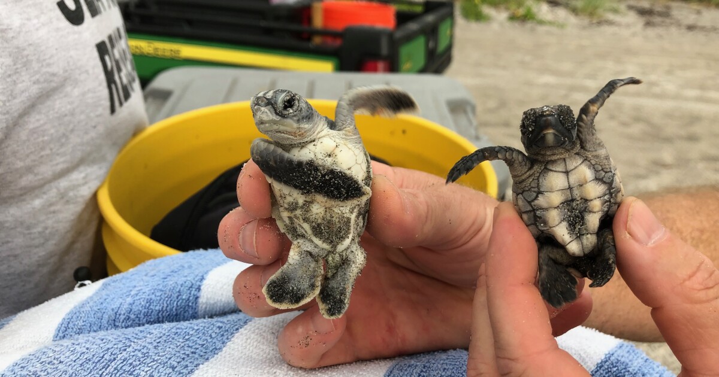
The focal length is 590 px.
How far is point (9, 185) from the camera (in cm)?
29.5
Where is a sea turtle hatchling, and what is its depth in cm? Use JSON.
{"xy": [319, 189], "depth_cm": 21.4}
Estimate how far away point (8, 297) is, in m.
0.325
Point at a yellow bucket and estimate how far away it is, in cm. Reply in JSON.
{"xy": [224, 148], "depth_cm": 45.0}
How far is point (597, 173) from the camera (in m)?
0.218
